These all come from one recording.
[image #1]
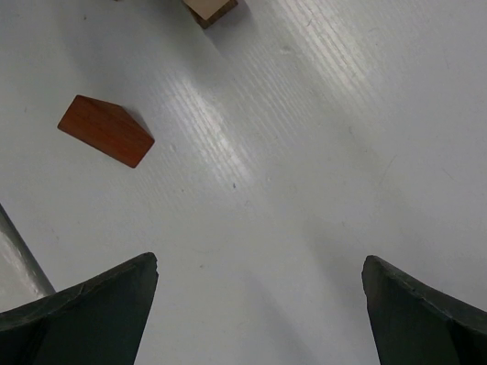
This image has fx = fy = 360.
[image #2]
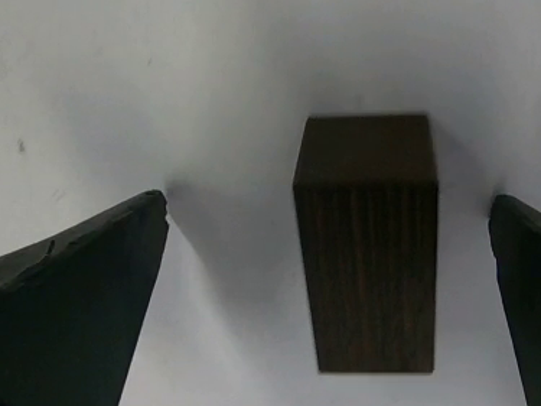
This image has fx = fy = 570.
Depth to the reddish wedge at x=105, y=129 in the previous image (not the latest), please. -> about 255 millimeters
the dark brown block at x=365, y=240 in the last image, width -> about 28 millimeters
